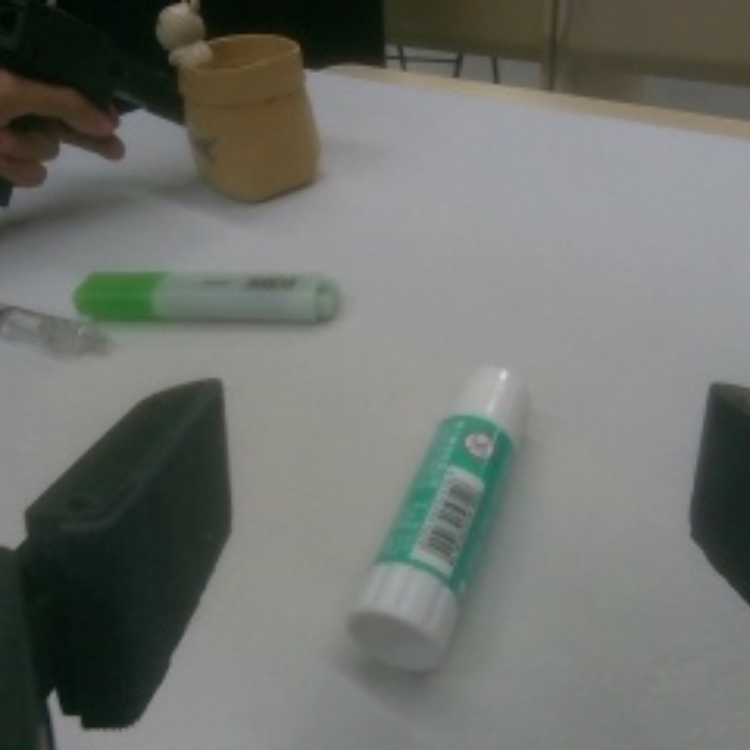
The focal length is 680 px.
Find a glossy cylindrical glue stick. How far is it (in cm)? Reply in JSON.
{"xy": [407, 610], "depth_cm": 16.0}
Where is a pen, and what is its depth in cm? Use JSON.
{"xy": [67, 335], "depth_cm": 30.1}
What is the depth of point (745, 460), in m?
0.090
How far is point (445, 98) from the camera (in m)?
0.536
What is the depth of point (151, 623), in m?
0.071
